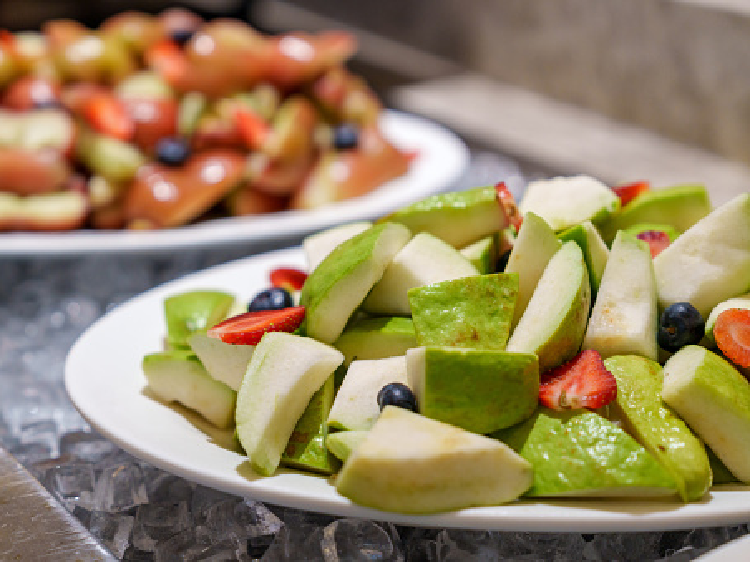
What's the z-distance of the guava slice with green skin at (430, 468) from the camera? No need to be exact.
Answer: Measured from the camera, the guava slice with green skin at (430, 468) is 478 millimeters away.
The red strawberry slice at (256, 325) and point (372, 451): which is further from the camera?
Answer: Measured from the camera, the farther of the red strawberry slice at (256, 325) and point (372, 451) is the red strawberry slice at (256, 325).
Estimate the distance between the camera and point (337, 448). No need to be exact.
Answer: Judging by eye, point (337, 448) is 511 millimeters from the camera.
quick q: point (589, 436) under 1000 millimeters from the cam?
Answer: yes
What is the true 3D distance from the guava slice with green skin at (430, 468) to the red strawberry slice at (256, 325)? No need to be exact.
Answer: The vector from the guava slice with green skin at (430, 468) to the red strawberry slice at (256, 325) has a length of 104 millimeters.
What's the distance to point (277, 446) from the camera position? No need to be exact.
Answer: Point (277, 446) lies at roughly 523 millimeters from the camera.
